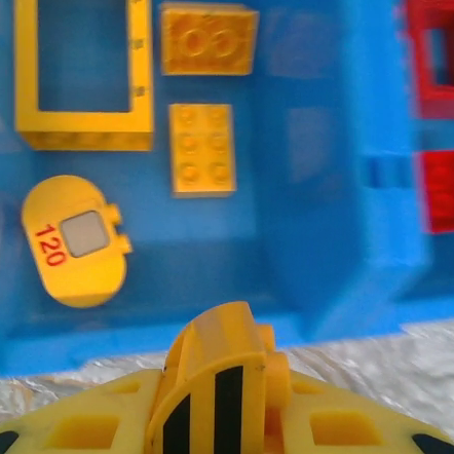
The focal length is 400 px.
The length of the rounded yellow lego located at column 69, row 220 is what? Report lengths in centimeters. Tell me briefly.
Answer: Estimated 6.3 centimetres.
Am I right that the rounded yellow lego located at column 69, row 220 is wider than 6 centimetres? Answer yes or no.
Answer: no
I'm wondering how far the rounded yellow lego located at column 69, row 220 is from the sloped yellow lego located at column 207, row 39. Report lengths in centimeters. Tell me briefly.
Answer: Somewhere around 11.9 centimetres.
